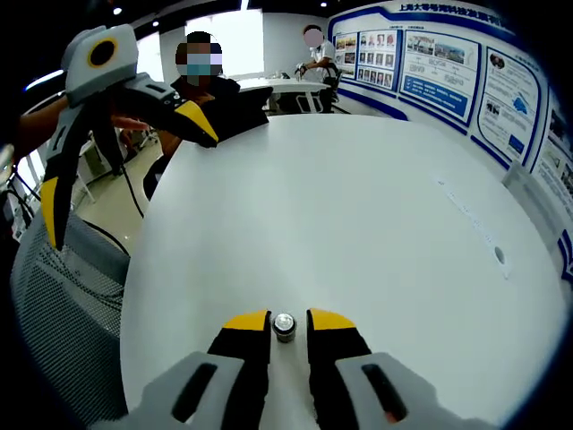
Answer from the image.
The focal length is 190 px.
Q: How far from the camera would you say the point at (312, 86) is?
A: 1607 millimetres, roughly.
Q: Figure out the depth difference between the point at (230, 198) and the closer small upright pin located at (283, 329)
A: Around 174 millimetres deeper.
Q: Depth estimate for the point at (232, 222), please.
A: Depth: 241 millimetres.
Q: I'd like the distance from the camera to the point at (232, 175).
A: Roughly 321 millimetres from the viewpoint.
